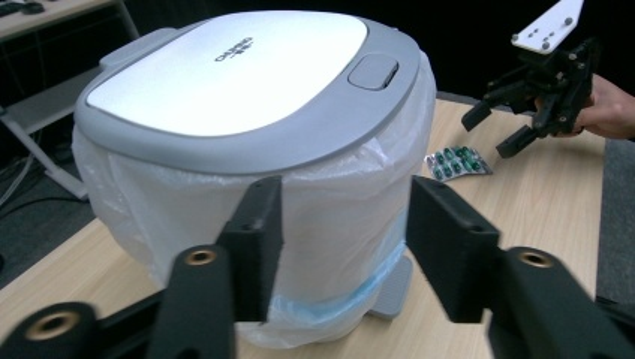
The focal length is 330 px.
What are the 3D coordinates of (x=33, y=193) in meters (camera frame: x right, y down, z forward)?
(-1.429, 0.070, 1.622)

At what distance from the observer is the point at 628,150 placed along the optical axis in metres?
1.28

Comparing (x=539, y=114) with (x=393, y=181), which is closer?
(x=393, y=181)

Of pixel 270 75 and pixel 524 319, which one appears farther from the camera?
pixel 270 75

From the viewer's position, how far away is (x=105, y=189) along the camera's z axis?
202 millimetres

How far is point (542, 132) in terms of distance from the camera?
359mm

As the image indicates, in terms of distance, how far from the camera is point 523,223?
1.261 feet

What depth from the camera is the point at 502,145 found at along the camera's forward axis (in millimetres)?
371

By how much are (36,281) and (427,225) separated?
52.4cm

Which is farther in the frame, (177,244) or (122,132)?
(177,244)

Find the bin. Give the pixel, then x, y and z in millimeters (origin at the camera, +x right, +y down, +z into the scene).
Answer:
(255,150), at (-28, -13, 146)

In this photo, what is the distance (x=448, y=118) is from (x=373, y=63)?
1.330ft

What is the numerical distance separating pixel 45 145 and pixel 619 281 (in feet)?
8.70

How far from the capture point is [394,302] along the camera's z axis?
30.8 cm

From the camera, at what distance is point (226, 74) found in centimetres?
19.3

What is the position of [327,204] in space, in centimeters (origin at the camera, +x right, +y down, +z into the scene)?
(0.5, 1.2, 15.7)

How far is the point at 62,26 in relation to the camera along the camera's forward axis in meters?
1.60

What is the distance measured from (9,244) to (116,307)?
1.48 m
